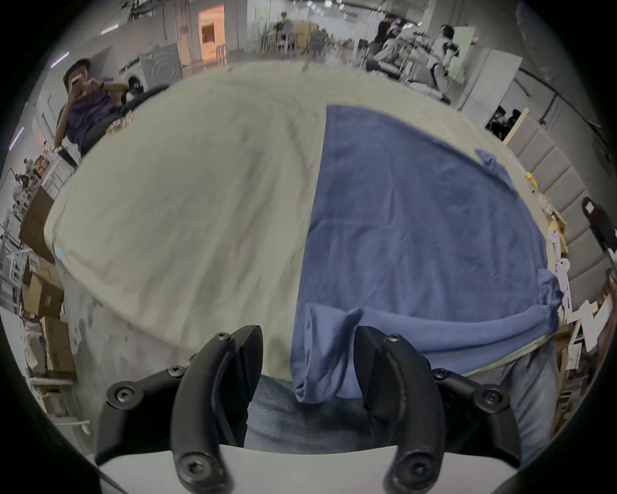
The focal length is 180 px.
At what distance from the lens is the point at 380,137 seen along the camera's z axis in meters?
0.22

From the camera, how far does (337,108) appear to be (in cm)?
25.1

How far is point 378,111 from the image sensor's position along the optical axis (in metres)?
0.27

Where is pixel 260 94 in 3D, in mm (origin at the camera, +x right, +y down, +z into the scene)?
(-95, -298, 266)

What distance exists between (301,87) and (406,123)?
9.28 inches

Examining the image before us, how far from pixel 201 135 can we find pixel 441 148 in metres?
0.39

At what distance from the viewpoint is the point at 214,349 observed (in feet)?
0.22

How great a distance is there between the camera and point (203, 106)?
0.24m

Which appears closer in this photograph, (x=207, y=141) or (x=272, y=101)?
(x=207, y=141)

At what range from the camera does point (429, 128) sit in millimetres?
288

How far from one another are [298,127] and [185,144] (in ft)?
0.51

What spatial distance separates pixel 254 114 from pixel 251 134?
6.6 centimetres

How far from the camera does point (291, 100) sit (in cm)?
25.6

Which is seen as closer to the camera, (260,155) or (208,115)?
(260,155)

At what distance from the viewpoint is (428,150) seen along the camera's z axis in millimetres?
229

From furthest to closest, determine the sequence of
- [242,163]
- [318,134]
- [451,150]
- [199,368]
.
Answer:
[451,150], [318,134], [242,163], [199,368]

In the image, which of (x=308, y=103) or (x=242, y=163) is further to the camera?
(x=308, y=103)

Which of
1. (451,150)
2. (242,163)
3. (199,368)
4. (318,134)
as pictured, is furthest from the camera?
(451,150)

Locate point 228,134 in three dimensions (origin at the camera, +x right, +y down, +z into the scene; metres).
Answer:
(-0.105, -0.147, 0.194)

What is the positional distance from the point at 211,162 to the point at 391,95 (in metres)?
0.53

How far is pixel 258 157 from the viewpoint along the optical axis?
0.576 ft

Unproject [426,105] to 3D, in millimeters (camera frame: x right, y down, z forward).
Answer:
(404, -491, 413)

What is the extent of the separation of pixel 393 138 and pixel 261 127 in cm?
19.2
